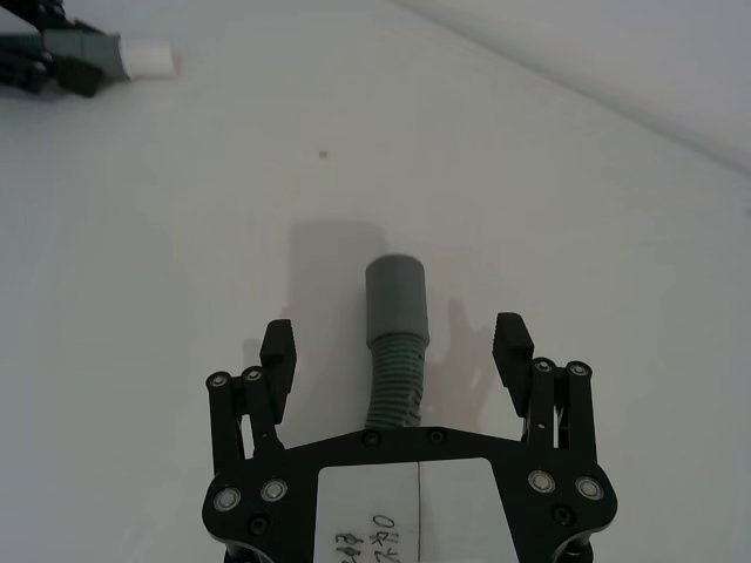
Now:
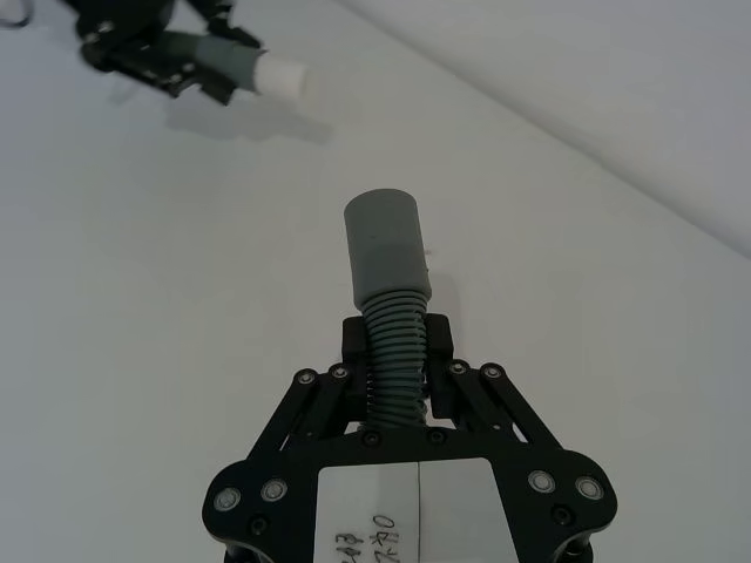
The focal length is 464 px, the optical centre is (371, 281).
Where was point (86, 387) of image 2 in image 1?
out of view
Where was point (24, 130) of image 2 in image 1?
out of view
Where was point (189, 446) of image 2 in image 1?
[115, 393]
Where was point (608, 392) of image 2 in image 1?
[541, 298]
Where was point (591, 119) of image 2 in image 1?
[510, 42]
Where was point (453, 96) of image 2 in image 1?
[371, 18]
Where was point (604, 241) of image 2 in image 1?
[529, 158]
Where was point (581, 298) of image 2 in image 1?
[510, 213]
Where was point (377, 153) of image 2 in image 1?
[295, 77]
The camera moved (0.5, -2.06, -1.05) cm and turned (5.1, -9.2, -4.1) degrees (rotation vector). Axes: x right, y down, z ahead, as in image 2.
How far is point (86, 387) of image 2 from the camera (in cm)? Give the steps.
In image 1: out of view, so can't triangulate
Depth by eye ≈ 26.7 cm
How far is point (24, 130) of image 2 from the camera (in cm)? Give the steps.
In image 1: out of view, so can't triangulate
Depth by eye ≈ 36.0 cm
